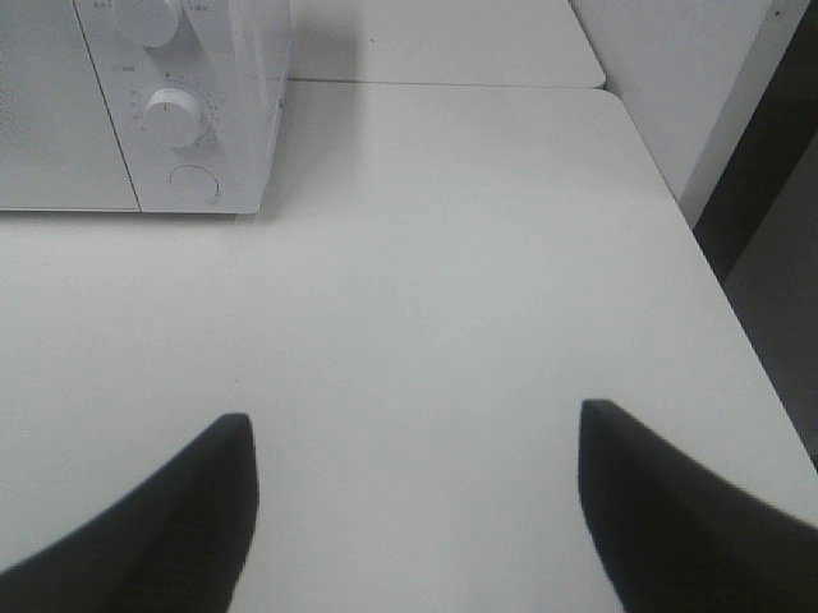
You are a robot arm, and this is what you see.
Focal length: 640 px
fingertip centering move for the microwave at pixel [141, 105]: Left 17.4cm; up 2.9cm.
end effector tip to the round button at pixel [194, 184] distance: 41.7cm.
TCP advance needed to reach the microwave: 35.4cm.
